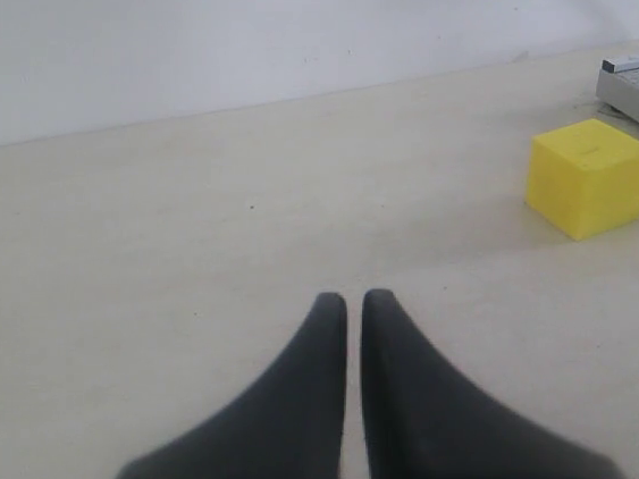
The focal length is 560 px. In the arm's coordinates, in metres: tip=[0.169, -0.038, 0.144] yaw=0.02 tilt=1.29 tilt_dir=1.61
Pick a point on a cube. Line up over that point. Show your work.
Cube: pixel (591, 176)
Going straight down, the gripper lands: below the picture
Error right in the picture: about 0.150 m
Error up in the picture: about 0.237 m
Picture right, in the arm's axes = (cos(yaw), sin(yaw)) = (cos(0.02), sin(0.02)) = (1.000, 0.020)
Picture up, in the arm's axes = (-sin(yaw), cos(yaw)) = (-0.020, 1.000)
Move = error right * picture right + error up * picture up = 0.150 * (1.000, 0.020) + 0.237 * (-0.020, 1.000) = (0.145, 0.240) m
New position = tip + move = (0.169, -0.038) + (0.145, 0.240) = (0.314, 0.202) m
Distance to move = sqrt(0.145^2 + 0.240^2) = 0.280 m
Lined up already (within 0.02 m)? 0.280 >= 0.02, so no
